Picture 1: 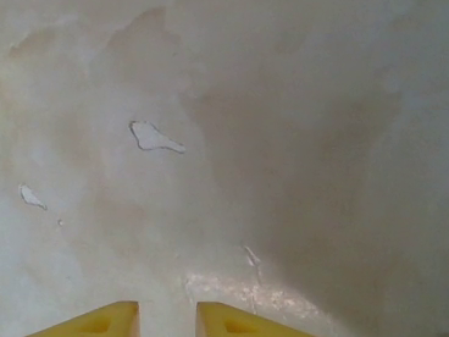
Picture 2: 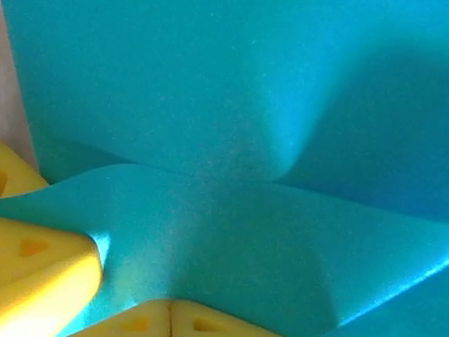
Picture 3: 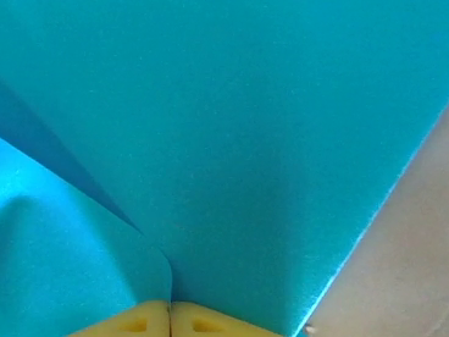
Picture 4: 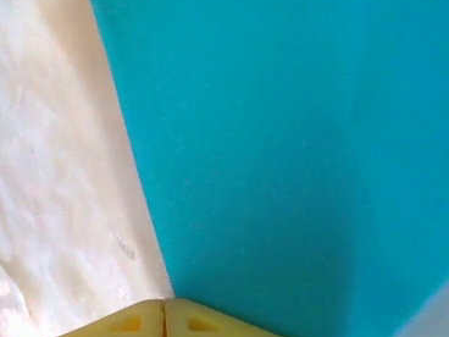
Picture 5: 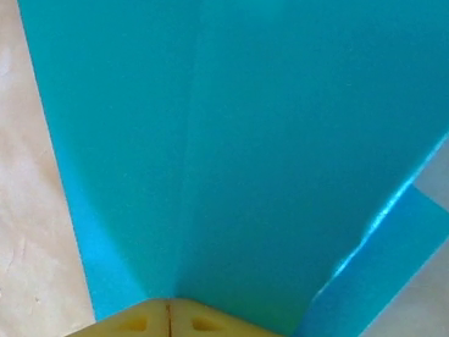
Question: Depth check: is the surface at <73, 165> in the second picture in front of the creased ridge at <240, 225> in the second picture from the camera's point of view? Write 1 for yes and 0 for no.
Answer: 0

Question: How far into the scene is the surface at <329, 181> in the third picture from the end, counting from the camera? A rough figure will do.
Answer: Looks like 8 centimeters.

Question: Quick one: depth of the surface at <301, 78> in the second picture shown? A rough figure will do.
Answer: 6 centimeters, roughly.

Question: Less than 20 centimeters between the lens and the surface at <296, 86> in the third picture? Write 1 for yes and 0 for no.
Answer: 1

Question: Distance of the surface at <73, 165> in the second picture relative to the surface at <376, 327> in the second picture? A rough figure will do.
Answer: Approximately 7 centimeters.

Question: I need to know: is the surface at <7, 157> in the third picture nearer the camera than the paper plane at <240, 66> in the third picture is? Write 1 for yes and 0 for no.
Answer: 0

